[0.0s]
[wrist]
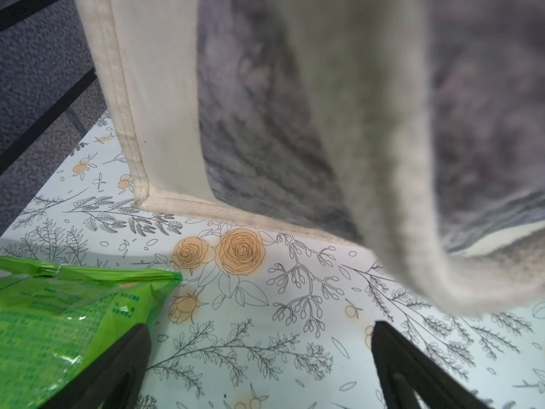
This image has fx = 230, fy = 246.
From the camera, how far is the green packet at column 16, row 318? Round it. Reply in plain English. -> Close to 10 cm.
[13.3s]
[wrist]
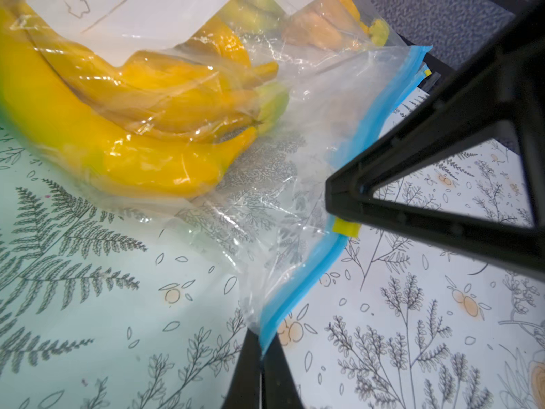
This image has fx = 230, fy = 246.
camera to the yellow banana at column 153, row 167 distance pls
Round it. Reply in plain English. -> 11 cm.
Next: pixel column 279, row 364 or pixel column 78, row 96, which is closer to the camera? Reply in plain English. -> Pixel column 279, row 364 sits closer.
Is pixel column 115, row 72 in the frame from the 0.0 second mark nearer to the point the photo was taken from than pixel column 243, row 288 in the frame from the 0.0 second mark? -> yes
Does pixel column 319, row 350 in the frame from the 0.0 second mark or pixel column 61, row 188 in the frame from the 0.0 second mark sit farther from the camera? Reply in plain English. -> Pixel column 61, row 188 in the frame from the 0.0 second mark is farther.
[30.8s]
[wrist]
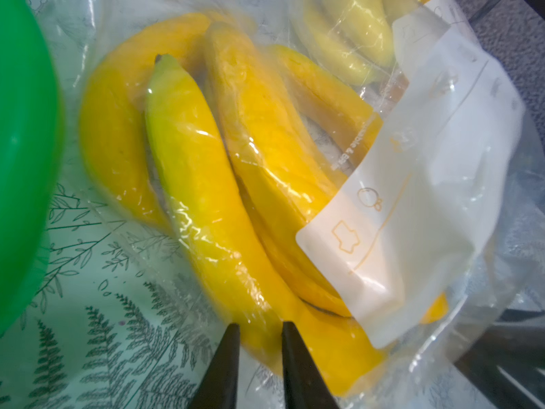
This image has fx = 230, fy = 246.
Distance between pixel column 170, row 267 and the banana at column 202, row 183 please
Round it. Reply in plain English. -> roughly 6 cm
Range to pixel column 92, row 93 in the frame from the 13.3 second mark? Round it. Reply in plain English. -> Its depth is about 11 cm.
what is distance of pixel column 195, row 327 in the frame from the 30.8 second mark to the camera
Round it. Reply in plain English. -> About 12 cm from the camera.
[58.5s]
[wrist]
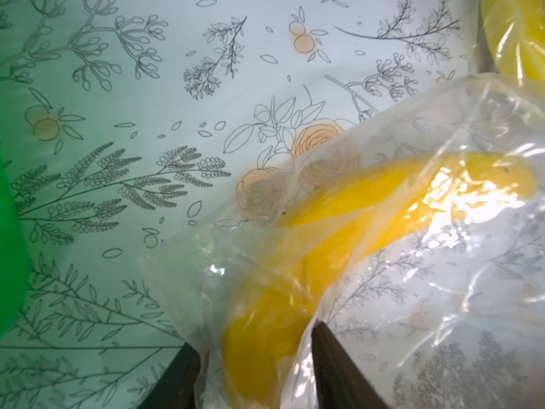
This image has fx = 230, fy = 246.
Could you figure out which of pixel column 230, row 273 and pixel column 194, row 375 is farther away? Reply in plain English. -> pixel column 230, row 273
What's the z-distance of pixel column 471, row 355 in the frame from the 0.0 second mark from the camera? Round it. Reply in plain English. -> Roughly 15 cm.
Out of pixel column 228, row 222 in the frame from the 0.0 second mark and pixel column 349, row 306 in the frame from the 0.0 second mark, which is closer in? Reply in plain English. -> The nearer one is pixel column 349, row 306 in the frame from the 0.0 second mark.
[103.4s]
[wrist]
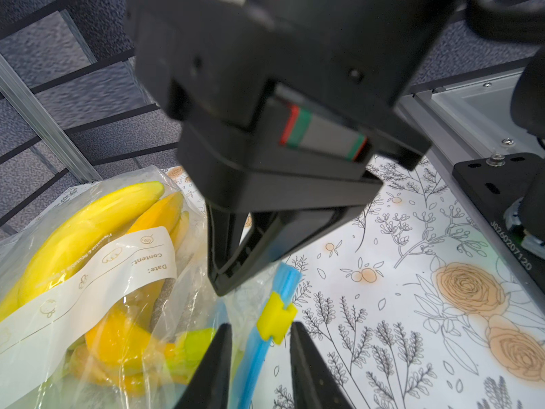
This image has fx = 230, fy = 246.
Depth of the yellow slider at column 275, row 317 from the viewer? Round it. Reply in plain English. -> Estimated at 9 cm.
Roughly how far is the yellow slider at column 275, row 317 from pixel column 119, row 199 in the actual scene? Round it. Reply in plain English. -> The distance is about 21 cm.
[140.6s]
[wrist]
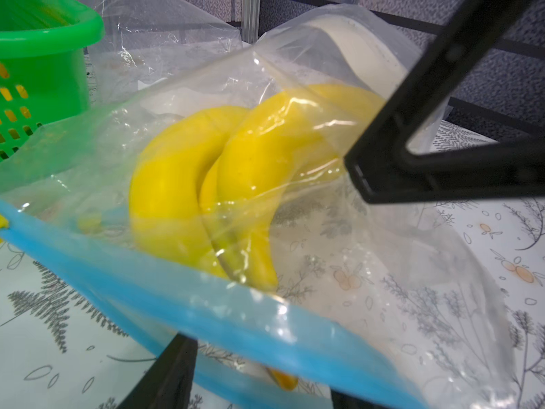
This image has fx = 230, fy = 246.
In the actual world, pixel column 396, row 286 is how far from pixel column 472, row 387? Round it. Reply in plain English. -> roughly 5 cm
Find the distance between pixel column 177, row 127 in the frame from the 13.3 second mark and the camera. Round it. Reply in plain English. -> Around 12 cm.
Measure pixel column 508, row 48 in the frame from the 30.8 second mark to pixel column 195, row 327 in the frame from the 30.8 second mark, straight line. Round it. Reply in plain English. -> Around 47 cm.
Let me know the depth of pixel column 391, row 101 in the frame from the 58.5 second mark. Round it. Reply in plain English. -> Close to 14 cm.
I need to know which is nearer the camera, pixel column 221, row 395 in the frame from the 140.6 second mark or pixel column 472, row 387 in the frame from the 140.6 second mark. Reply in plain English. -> Pixel column 221, row 395 in the frame from the 140.6 second mark is closest.
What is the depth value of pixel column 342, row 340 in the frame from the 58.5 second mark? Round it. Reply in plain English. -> About 12 cm from the camera.
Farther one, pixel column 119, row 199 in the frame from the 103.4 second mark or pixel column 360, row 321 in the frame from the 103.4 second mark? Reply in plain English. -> Pixel column 119, row 199 in the frame from the 103.4 second mark, it's more distant.
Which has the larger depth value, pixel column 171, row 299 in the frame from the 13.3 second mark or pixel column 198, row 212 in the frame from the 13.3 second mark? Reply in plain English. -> It's pixel column 198, row 212 in the frame from the 13.3 second mark.
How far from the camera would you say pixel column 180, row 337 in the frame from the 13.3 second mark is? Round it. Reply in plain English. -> About 12 cm.
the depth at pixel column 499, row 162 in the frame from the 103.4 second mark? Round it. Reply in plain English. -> I'd estimate 25 cm.
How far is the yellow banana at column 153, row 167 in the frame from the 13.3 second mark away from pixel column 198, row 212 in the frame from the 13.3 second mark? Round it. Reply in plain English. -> The distance is about 5 cm.
